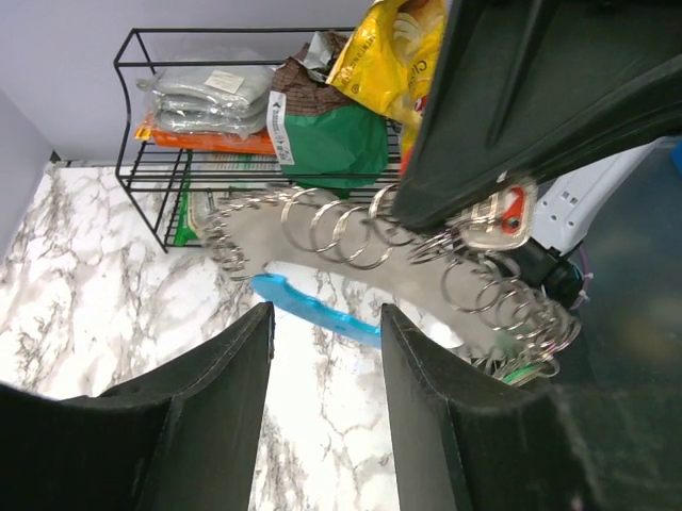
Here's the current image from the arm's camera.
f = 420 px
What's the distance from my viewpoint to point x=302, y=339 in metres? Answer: 0.582
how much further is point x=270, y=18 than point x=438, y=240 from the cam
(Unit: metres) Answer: 0.421
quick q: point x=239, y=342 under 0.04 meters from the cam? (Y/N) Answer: N
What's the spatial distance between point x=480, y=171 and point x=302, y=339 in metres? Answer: 0.488
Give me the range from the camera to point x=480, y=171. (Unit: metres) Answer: 0.123
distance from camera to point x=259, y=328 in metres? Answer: 0.120
